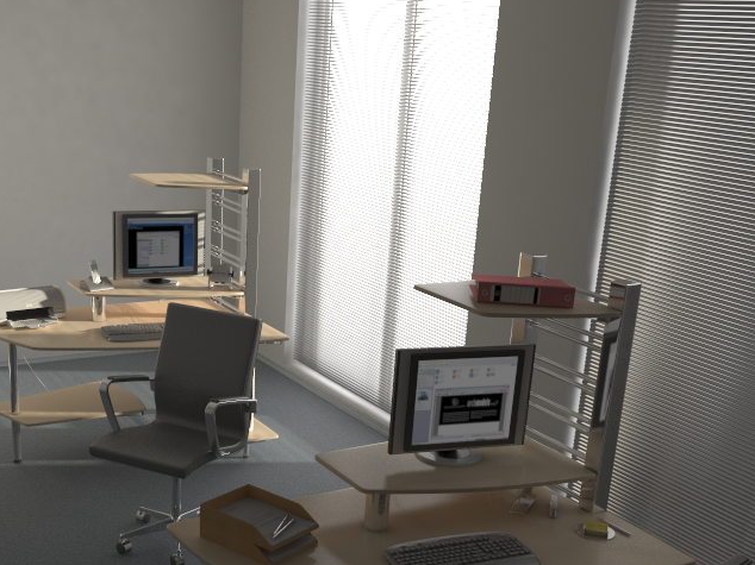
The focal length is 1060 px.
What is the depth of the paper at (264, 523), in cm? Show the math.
Edge pixels: (218, 509), (317, 527)
Actual span ≈ 31.9 cm
Apparent span = √((317 − 218)² + (527 − 509)²) = 101 px
Depth = focal length × actual span ÷ apparent span = 1060 × 31.9 ÷ 101 = 334.8 cm
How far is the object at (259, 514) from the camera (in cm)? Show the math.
Edge pixels: (200, 513), (318, 524)
Actual span ≈ 37.7 cm
Apparent span = √((318 − 200)² + (524 − 513)²) = 119 px
Depth = focal length × actual span ÷ apparent span = 1060 × 37.7 ÷ 119 = 335.8 cm
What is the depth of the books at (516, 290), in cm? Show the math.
Edge pixels: (470, 287), (575, 294)
Actual span ≈ 36.1 cm
Apparent span = √((575 − 470)² + (294 − 287)²) = 105 px
Depth = focal length × actual span ÷ apparent span = 1060 × 36.1 ÷ 105 = 364.4 cm
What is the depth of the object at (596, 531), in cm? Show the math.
Edge pixels: (577, 529), (615, 532)
Actual span ≈ 13.2 cm
Apparent span = √((615 − 577)² + (532 − 529)²) = 38 px
Depth = focal length × actual span ÷ apparent span = 1060 × 13.2 ÷ 38 = 368.2 cm
